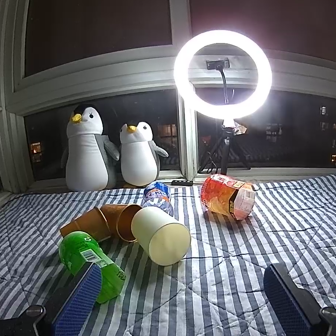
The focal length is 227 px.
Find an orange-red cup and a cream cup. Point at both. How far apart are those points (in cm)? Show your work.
Orange-red cup: at (226, 198), depth ≈ 44.8 cm
Cream cup: at (162, 236), depth ≈ 33.4 cm
Gap in the image plane ≈ 13.3 cm
Depth gap = 44.8 - 33.4 = 11.4 cm
Straight-line distance = √(gap in the image plane² + depth gap²) = √(13.3² + 11.4²) = 17.5 cm
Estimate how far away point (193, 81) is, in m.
0.626
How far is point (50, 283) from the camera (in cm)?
30.8
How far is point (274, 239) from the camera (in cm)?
39.7
